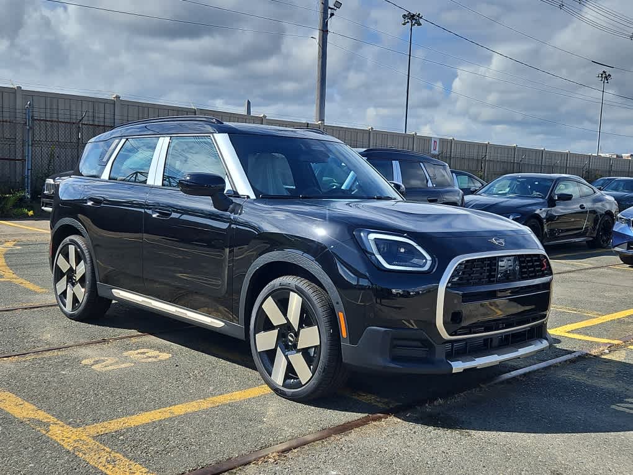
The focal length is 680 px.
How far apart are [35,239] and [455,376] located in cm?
991

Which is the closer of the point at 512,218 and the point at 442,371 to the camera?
the point at 442,371

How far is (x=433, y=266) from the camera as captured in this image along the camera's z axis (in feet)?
12.6

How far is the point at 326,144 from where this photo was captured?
5.59 m

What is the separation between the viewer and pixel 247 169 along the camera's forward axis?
4.85m

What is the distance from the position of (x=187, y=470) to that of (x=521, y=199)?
1105cm

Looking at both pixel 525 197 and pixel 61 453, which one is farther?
pixel 525 197

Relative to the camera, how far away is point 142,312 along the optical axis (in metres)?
6.72

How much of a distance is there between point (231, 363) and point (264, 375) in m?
0.72

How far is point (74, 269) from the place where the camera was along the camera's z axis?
612 centimetres

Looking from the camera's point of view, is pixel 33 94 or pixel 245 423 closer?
pixel 245 423

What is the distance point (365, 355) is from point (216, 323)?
1317 millimetres

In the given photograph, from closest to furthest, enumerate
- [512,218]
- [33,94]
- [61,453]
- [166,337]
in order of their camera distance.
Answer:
[61,453] → [166,337] → [512,218] → [33,94]

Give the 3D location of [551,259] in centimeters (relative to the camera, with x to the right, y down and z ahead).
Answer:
(425, 40, 1229)

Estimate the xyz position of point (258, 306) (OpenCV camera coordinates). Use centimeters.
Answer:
(-37, 44, 434)

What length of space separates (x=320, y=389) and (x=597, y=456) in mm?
1543

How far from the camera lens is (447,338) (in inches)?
152

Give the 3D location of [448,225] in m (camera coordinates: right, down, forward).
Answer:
(0.82, -0.08, 4.24)

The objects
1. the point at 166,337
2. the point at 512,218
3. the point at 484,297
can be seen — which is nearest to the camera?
the point at 484,297

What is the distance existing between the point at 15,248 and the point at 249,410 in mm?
8543

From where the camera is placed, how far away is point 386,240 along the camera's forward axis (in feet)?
12.9

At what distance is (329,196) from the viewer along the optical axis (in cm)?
494

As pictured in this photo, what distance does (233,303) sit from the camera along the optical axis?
4562mm
